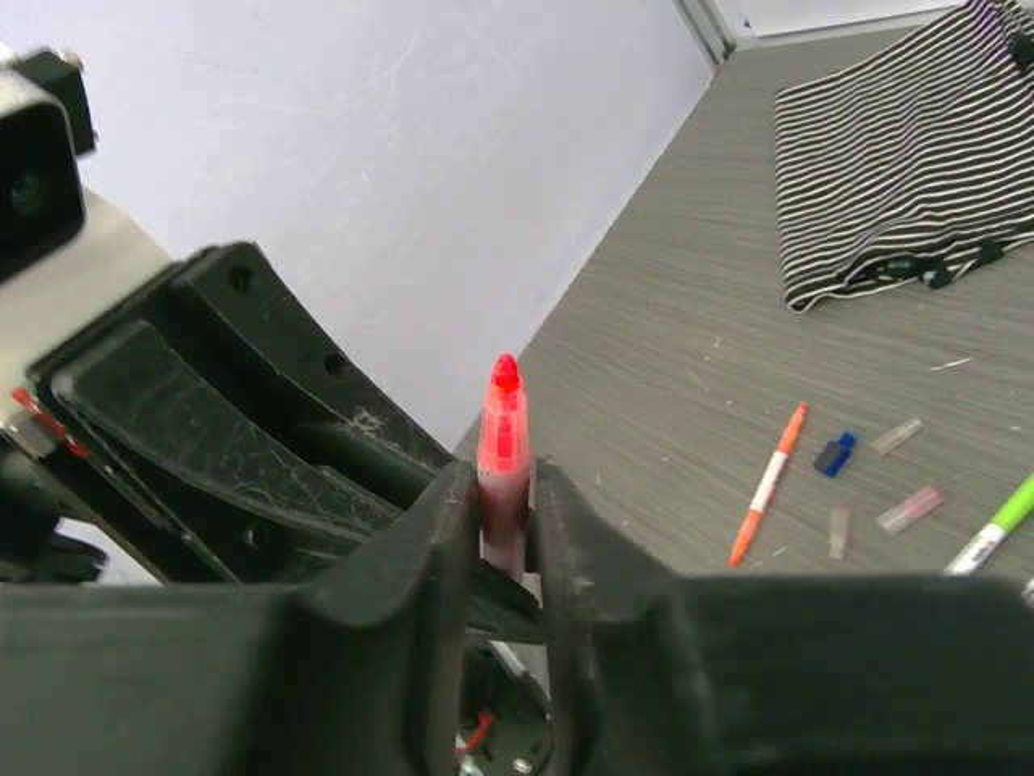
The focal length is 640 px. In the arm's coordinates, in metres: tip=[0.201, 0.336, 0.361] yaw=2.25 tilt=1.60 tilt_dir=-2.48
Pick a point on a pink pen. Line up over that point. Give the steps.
Pink pen: at (504, 445)
Spot straight below the gripper: (904, 751)
Error right in the image ~ 0.018 m, after correcting for the viewing angle (in raw pixels, the point is left of the landing spot)
Error up in the image ~ -0.012 m, after correcting for the viewing angle (in raw pixels, the point is above the landing spot)
Image right, in the arm's axes = (cos(yaw), sin(yaw)) = (cos(2.25), sin(2.25)) = (-0.628, 0.778)
Image up, in the arm's axes = (-sin(yaw), cos(yaw)) = (-0.778, -0.628)
Move = error right * image right + error up * image up = 0.018 * (-0.628, 0.778) + (-0.012) * (-0.778, -0.628) = (-0.002, 0.022) m
Target = tip + move = (0.201, 0.336) + (-0.002, 0.022) = (0.199, 0.358) m
Length of the move = sqrt((-0.002)**2 + 0.022**2) = 0.022 m
Lined up already (within 0.02 m)? 0.022 >= 0.02, so no
